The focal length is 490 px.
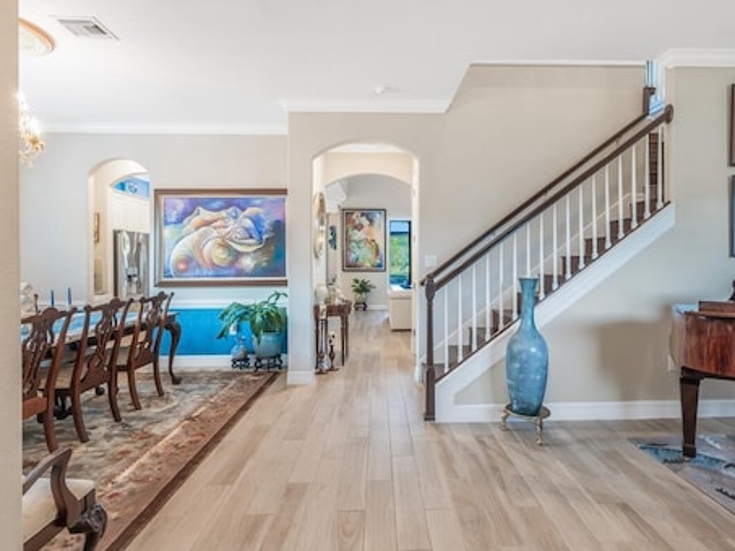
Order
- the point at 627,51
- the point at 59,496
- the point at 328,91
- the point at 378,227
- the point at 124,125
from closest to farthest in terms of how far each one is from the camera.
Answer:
the point at 59,496 < the point at 627,51 < the point at 328,91 < the point at 124,125 < the point at 378,227

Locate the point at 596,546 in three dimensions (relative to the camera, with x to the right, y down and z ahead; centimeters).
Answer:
(104, 123, 215)

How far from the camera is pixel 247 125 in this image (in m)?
6.01

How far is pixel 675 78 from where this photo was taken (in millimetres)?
3996

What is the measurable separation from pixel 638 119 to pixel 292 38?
3.39 meters

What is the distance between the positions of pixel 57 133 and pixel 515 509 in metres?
6.35

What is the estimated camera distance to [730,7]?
125 inches

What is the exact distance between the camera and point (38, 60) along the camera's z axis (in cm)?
416

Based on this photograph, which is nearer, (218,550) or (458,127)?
(218,550)

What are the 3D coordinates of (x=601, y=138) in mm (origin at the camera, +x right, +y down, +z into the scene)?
(2395, -1398, 4899)

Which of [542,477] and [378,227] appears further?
[378,227]

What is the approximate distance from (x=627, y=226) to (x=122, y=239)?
241 inches

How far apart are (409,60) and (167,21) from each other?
5.75ft

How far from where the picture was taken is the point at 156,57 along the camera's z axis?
406 cm

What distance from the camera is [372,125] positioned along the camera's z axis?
16.3 ft

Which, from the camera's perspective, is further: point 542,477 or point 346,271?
point 346,271

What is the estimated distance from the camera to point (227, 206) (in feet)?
20.0

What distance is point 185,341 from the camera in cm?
619

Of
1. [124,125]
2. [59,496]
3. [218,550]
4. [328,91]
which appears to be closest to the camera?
[59,496]

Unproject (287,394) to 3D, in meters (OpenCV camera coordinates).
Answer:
(-0.76, 1.16, 4.82)

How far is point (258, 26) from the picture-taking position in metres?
3.48

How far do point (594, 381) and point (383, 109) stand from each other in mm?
3223

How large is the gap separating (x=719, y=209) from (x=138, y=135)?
6150 mm
